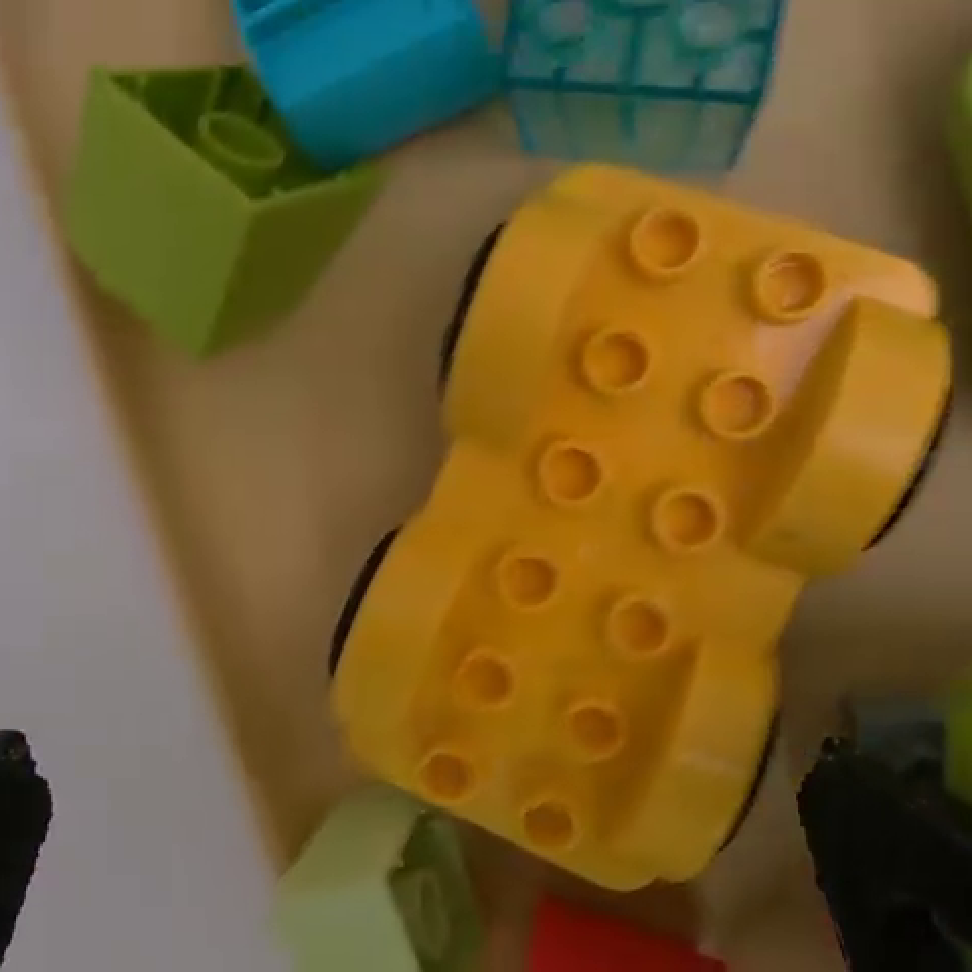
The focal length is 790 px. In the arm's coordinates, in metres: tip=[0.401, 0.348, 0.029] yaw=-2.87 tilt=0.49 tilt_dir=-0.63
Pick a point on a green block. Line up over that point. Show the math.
Green block: pixel (199, 217)
Going straight down, the gripper lands at: (468, 714)
Error right in the picture ≈ -0.038 m
Error up in the picture ≈ 0.073 m
Picture right, in the arm's axes = (cos(yaw), sin(yaw)) = (cos(-2.87), sin(-2.87)) = (-0.963, -0.268)
Picture up, in the arm's axes = (-sin(yaw), cos(yaw)) = (0.268, -0.963)
Move = error right × picture right + error up × picture up = -0.038 × (-0.963, -0.268) + 0.073 × (0.268, -0.963) = (0.056, -0.060) m
Target = tip + move = (0.401, 0.348) + (0.056, -0.060) = (0.457, 0.288) m
Length of the move = √(0.056² + (-0.060)²) = 0.082 m
Lined up already (within 0.02 m)? 0.082 ≥ 0.02, so no
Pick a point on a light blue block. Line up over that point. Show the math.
Light blue block: pixel (653, 86)
Going straight down, the gripper lands at: (468, 714)
Error right in the picture ≈ 0.025 m
Error up in the picture ≈ 0.085 m
Picture right, in the arm's axes = (cos(yaw), sin(yaw)) = (cos(-2.87), sin(-2.87)) = (-0.963, -0.268)
Picture up, in the arm's axes = (-sin(yaw), cos(yaw)) = (0.268, -0.963)
Move = error right × picture right + error up × picture up = 0.025 × (-0.963, -0.268) + 0.085 × (0.268, -0.963) = (-0.001, -0.089) m
Target = tip + move = (0.401, 0.348) + (-0.001, -0.089) = (0.400, 0.259) m
Length of the move = √((-0.001)² + (-0.089)²) = 0.089 m
Lined up already (within 0.02 m)? 0.089 ≥ 0.02, so no
